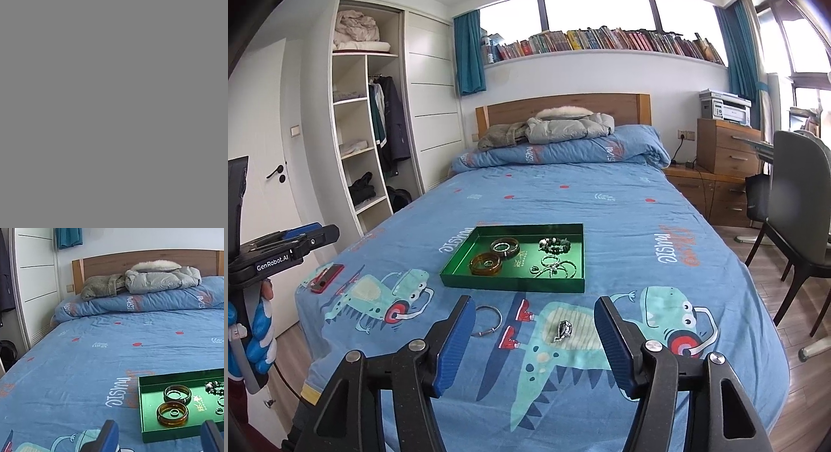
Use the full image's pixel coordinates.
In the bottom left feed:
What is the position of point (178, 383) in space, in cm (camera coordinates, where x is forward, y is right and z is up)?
(56.3, 19.6, -12.6)

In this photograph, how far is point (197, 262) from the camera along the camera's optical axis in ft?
5.797

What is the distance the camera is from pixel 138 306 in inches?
60.00

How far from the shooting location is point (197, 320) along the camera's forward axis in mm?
1175

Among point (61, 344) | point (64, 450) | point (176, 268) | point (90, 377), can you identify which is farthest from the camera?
point (176, 268)

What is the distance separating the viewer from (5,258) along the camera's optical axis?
138.5cm

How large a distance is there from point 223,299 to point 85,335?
1.085 meters

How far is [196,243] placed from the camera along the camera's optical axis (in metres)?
1.752

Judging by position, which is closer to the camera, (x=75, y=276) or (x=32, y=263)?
(x=32, y=263)

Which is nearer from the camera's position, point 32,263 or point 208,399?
point 208,399

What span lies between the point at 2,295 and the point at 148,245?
56.02 inches

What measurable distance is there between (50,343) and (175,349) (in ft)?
2.409

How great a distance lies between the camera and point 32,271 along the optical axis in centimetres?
171.4

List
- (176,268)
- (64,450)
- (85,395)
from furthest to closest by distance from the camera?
1. (176,268)
2. (85,395)
3. (64,450)

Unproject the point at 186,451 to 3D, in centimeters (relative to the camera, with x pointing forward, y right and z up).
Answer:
(33.7, 14.2, -22.3)

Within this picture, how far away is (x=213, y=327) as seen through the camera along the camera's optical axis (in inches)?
40.89

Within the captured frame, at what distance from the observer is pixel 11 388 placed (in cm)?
73.8

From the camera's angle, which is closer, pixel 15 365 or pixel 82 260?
pixel 15 365

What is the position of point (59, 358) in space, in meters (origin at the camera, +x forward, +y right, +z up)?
(0.922, -0.246, -0.077)

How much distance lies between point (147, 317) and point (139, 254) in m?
0.862

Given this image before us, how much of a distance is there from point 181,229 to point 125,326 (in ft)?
4.281

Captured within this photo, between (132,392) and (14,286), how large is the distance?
144.5 cm

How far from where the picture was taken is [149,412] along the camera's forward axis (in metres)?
0.472
